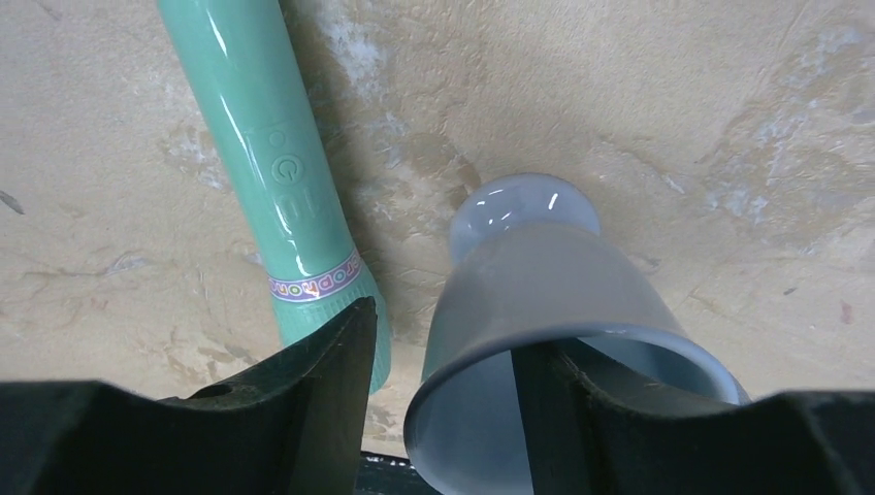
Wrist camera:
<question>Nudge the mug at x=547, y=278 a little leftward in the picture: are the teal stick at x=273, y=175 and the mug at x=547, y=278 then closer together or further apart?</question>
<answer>closer together</answer>
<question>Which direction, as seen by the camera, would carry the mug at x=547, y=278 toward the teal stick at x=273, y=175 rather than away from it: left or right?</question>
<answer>left</answer>
